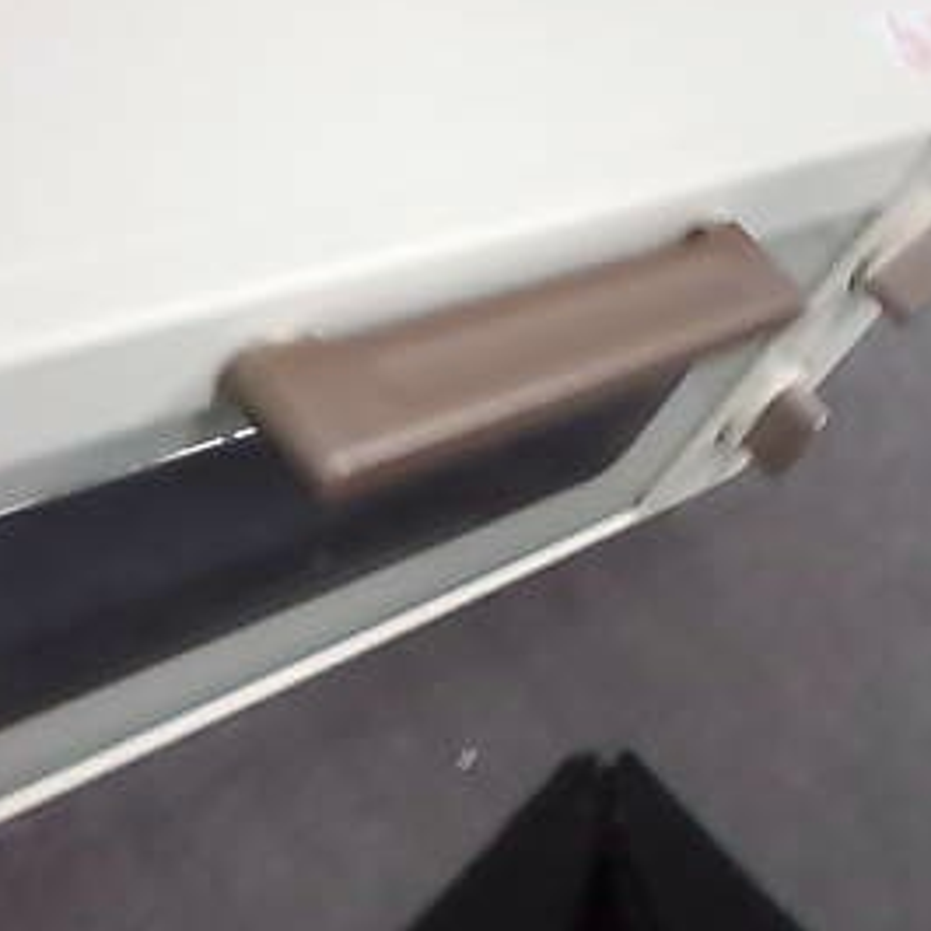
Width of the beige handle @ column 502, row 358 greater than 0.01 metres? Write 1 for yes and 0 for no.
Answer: 1
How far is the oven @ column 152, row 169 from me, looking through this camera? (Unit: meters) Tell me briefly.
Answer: 0.248 metres from the camera.
